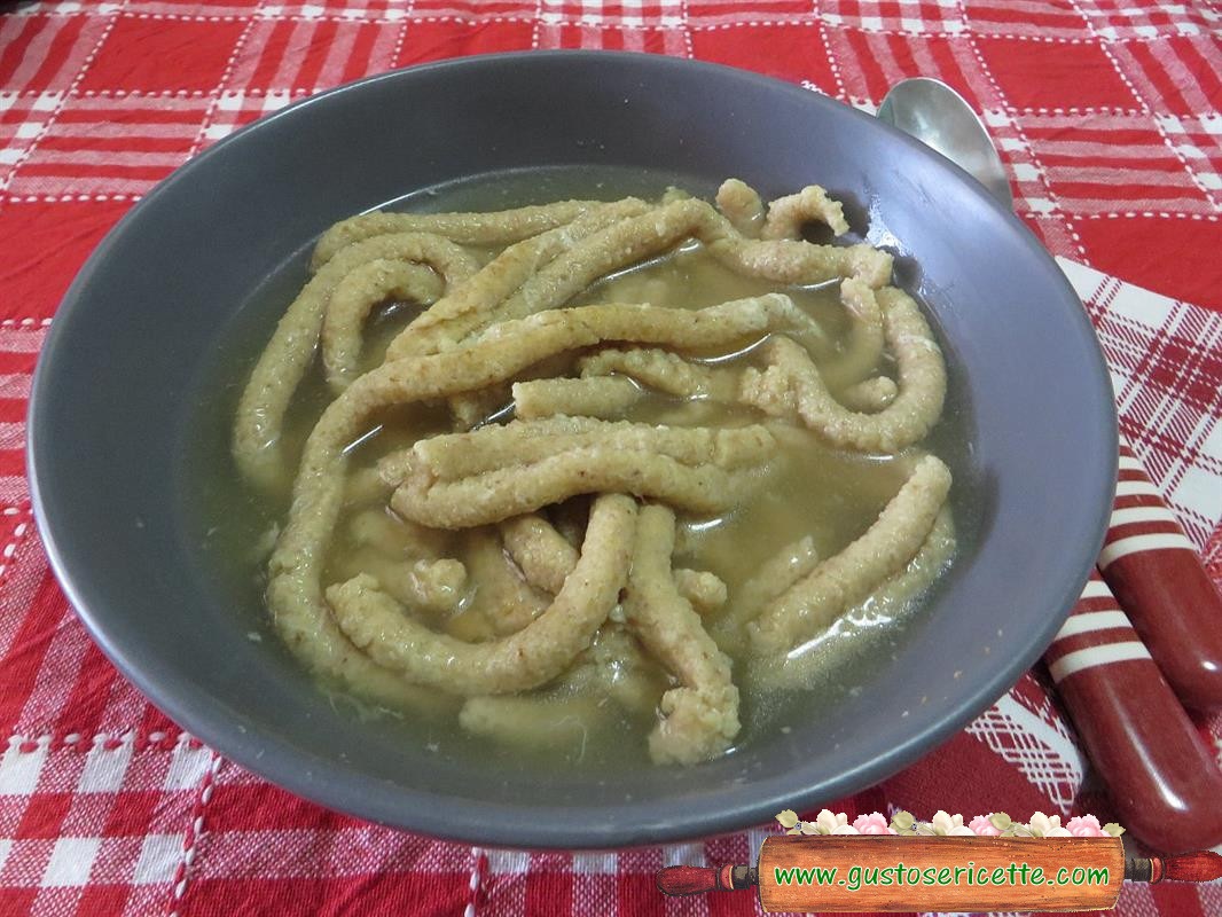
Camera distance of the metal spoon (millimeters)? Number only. 328
